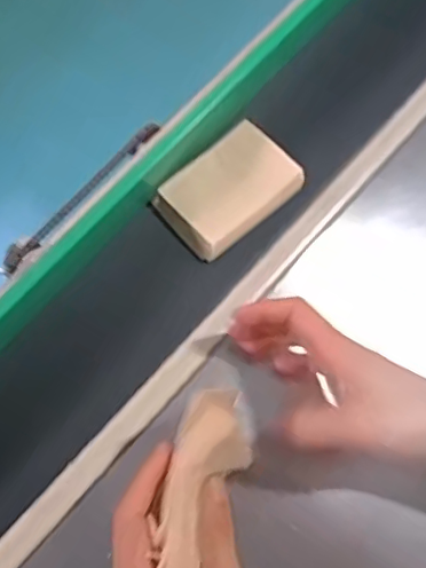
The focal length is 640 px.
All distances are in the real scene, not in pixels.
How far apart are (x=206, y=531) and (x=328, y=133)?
2.837 feet

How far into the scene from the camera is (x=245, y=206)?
0.525 metres

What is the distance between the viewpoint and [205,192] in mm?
527

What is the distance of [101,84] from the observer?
1364mm

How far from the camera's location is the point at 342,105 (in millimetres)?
1088

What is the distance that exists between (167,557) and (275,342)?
17.4 centimetres

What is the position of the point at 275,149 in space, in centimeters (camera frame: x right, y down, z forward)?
(4.9, -11.2, 53.2)

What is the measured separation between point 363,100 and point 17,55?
0.697m

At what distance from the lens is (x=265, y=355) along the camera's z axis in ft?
1.605

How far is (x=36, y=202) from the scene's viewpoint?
136.5 cm

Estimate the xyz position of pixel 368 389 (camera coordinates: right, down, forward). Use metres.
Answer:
(0.091, 0.062, 0.403)

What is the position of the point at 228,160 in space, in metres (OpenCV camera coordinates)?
(0.011, -0.104, 0.533)

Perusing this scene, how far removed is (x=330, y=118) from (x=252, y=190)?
2.079 feet

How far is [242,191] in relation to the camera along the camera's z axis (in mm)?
530

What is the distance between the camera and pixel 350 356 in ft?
1.361

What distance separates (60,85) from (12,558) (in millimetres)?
1059

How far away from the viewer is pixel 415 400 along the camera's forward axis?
406 millimetres

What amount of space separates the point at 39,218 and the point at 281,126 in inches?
22.65
